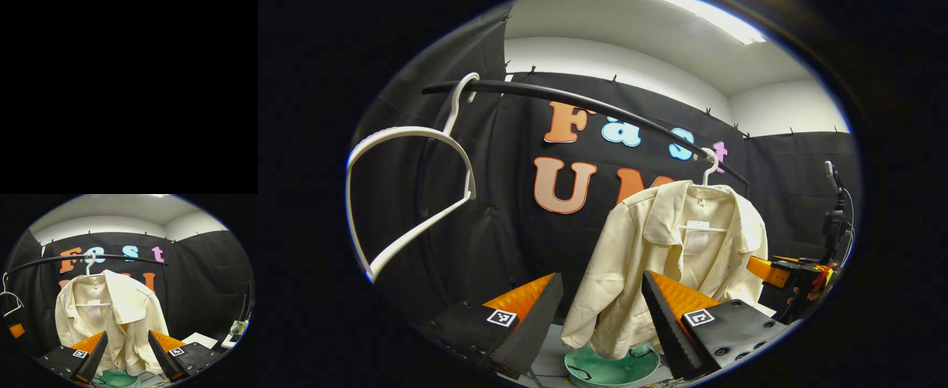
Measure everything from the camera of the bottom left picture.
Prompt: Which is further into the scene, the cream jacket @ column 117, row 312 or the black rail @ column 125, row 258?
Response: I'd go with the black rail.

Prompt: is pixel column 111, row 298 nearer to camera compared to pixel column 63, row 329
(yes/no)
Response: Yes.

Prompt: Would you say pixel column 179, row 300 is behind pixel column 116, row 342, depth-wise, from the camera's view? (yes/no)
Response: Yes.

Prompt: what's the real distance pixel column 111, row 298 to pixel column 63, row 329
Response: Just about 29.4 centimetres.

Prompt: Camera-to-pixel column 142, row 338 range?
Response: The depth is 21.9 centimetres.

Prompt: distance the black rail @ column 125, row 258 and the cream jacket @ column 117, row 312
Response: roughly 25.2 centimetres

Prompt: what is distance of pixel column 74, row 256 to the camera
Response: It's about 22.4 centimetres away.

